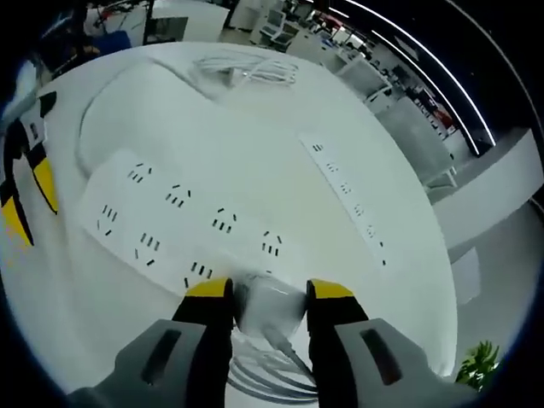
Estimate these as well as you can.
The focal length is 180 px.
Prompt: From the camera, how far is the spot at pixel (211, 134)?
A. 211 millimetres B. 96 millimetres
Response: A.

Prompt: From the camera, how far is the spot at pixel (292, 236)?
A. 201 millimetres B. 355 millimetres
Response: A.

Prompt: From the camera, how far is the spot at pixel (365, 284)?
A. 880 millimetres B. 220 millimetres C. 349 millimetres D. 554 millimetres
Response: B.

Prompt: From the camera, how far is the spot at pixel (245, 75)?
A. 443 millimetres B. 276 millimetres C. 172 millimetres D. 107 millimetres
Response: B.

